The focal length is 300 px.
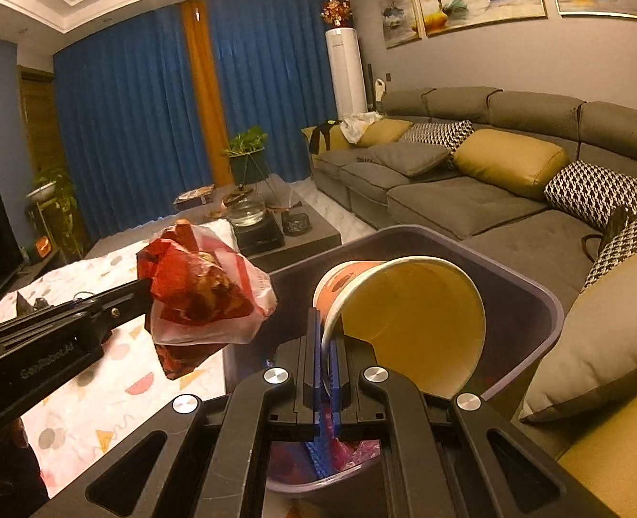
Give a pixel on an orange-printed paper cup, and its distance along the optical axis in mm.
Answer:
(411, 316), 145 mm

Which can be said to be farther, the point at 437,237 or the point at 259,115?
the point at 259,115

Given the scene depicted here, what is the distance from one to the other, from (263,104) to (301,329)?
3.10m

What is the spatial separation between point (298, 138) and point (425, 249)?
312.2cm

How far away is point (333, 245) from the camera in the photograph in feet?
3.39

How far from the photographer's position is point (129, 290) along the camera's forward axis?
12.9 centimetres

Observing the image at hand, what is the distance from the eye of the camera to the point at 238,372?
20.5 centimetres

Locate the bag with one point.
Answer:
(205, 297)

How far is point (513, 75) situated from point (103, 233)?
13.351 feet

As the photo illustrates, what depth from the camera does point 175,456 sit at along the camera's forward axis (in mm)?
50

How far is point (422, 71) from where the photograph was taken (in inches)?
81.44

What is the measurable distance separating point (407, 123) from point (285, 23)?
1.89 m

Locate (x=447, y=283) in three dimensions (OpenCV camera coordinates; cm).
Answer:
(5.9, 1.2, 12.7)

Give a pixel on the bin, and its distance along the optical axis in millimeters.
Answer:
(552, 304), 153 millimeters

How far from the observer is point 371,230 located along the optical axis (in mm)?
1861

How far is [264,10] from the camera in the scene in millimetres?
2338

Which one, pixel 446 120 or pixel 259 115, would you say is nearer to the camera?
pixel 446 120

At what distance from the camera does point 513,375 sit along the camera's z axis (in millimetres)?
125

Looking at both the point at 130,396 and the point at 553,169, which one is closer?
the point at 130,396

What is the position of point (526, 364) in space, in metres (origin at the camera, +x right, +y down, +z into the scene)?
(0.114, 0.060, 0.127)
